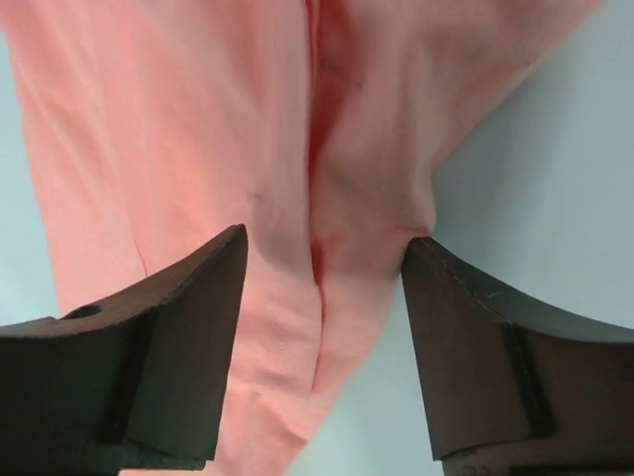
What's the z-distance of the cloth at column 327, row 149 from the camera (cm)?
The camera is separated from the cloth at column 327, row 149 by 12.6 cm.
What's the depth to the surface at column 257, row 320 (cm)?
The surface at column 257, row 320 lies at roughly 16.4 cm from the camera.
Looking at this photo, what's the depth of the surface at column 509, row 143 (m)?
From the viewpoint of this photo, the surface at column 509, row 143 is 0.131 m away.
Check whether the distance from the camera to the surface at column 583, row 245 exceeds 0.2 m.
nope
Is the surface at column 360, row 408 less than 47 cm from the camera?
yep
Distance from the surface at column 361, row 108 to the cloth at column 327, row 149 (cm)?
The estimated distance from the surface at column 361, row 108 to the cloth at column 327, row 149 is 1.7 cm.
